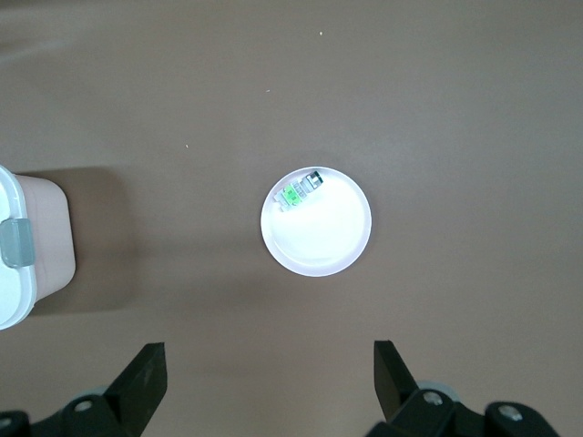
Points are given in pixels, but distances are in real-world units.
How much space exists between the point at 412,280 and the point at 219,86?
0.470m

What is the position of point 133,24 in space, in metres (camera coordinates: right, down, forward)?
(-0.273, -0.334, 0.595)

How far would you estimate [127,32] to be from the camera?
0.597 metres

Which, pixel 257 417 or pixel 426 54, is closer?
pixel 426 54

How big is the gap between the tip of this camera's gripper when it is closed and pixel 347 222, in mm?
454

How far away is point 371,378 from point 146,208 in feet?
1.636

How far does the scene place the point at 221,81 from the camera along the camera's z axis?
0.597m

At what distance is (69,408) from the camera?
0.336ft

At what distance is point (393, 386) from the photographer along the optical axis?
0.388 feet

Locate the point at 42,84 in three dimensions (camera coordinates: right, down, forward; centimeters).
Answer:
(-43.8, -23.7, 60.9)

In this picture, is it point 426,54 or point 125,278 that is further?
point 125,278

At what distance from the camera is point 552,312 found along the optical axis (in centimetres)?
60.4

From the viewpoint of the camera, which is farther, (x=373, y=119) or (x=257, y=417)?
(x=257, y=417)

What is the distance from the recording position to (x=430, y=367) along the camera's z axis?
24.38 inches

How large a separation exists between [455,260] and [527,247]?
126 mm

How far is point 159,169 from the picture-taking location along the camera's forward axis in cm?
61.2

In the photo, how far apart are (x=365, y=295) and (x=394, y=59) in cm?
40.2

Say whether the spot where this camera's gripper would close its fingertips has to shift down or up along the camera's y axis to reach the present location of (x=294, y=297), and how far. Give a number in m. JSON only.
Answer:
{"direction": "down", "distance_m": 0.076}

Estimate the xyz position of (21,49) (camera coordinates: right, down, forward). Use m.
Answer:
(-0.471, -0.295, 0.606)

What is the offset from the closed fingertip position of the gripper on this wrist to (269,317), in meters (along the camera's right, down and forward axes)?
(-0.033, 0.113, 0.460)

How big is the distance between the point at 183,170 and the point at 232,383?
391 millimetres

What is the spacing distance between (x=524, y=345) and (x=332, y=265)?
365 mm

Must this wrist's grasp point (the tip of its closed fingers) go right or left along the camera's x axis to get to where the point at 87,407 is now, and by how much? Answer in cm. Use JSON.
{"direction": "left", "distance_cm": 4.9}

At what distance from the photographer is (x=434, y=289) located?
609 mm

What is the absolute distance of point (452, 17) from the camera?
0.575 m
